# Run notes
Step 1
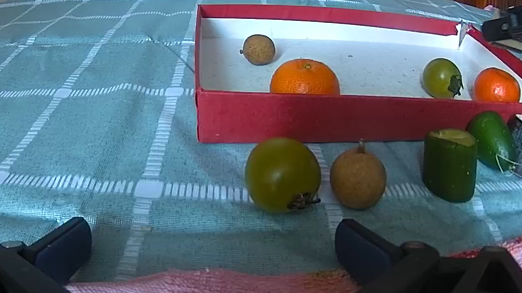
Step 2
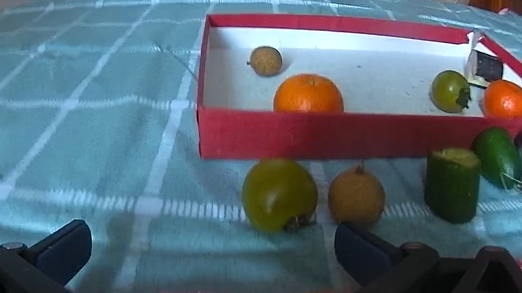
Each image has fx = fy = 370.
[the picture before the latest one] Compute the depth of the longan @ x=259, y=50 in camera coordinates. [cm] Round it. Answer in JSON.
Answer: {"answer_cm": 29}
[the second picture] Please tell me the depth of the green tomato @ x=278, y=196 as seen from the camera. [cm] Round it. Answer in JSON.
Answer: {"answer_cm": 15}
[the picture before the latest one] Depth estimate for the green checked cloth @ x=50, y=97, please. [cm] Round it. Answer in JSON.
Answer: {"answer_cm": 26}
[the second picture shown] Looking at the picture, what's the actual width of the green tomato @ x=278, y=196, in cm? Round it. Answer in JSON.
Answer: {"answer_cm": 3}
